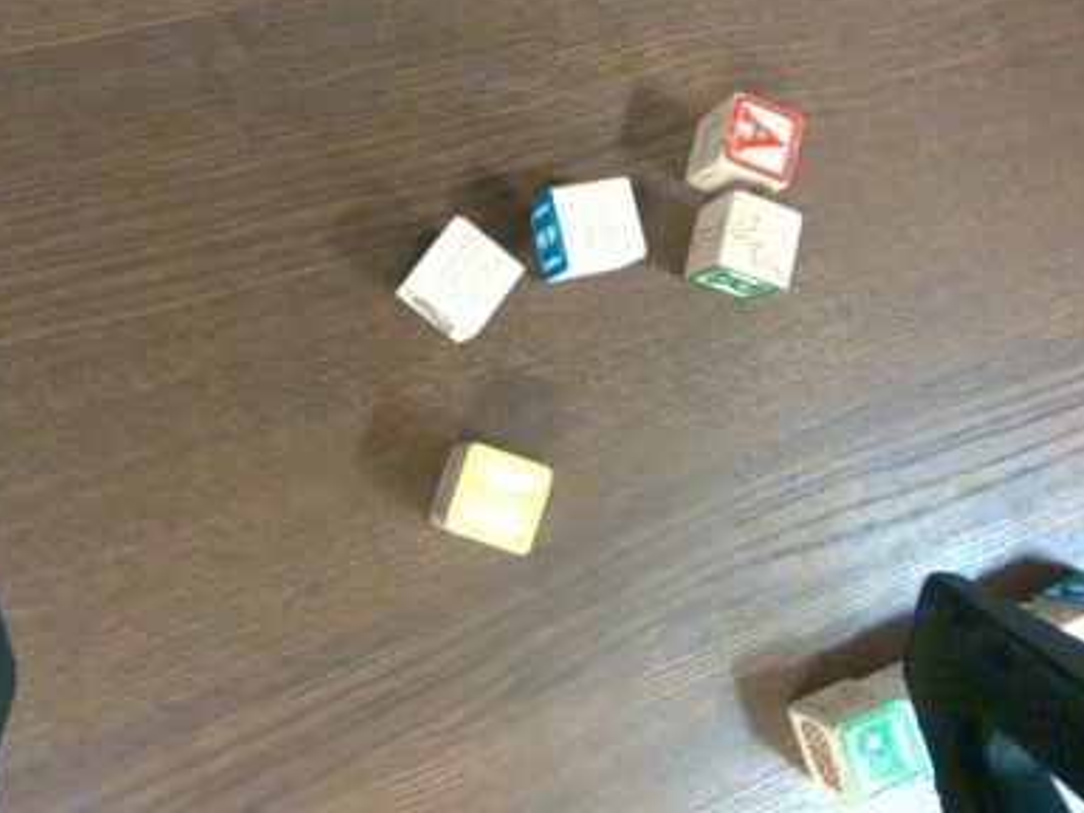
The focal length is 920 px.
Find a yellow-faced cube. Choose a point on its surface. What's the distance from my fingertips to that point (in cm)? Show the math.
Where the fingertips would meet: at (456, 630), depth ≈ 9.5 cm
Yellow-faced cube: at (498, 486), depth ≈ 30.7 cm
Ahead = object depth − fingertip depth = 30.7 − 9.5 = 21.2 cm
Right of the fingertips ≈ 1.2 cm
Down from the fingertips ≈ 2.7 cm
Distance = √(ahead² + right² + down²) = √(21.2² + 1.2² + 2.7²) = 21.4 cm
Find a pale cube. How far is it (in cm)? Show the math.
Location: (458, 280)
Opposite edges: (429, 322), (493, 240)
Span in the image = √((493 − 429)² + (322 − 240)²) = 104 px
True span ≈ 3.6 cm
Distance = focal length × true span ÷ span in the image = 920 × 3.6 ÷ 104 = 31.8 cm
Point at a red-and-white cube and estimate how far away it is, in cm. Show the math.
Location: (749, 134)
Opposite edges: (699, 134), (797, 159)
Span in the image = √((797 − 699)² + (159 − 134)²) = 101 px
True span ≈ 3.9 cm
Distance = focal length × true span ÷ span in the image = 920 × 3.9 ÷ 101 = 35.5 cm
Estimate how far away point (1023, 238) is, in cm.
41.0
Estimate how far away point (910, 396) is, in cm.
38.4
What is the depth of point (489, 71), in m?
0.365
